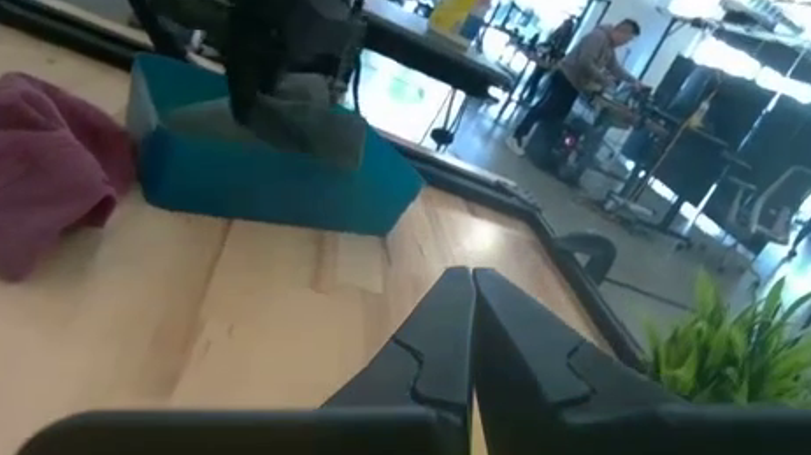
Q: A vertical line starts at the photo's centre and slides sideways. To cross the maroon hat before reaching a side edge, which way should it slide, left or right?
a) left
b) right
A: a)
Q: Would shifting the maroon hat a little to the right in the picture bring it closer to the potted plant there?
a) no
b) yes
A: b)
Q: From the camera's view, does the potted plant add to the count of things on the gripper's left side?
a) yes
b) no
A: b)
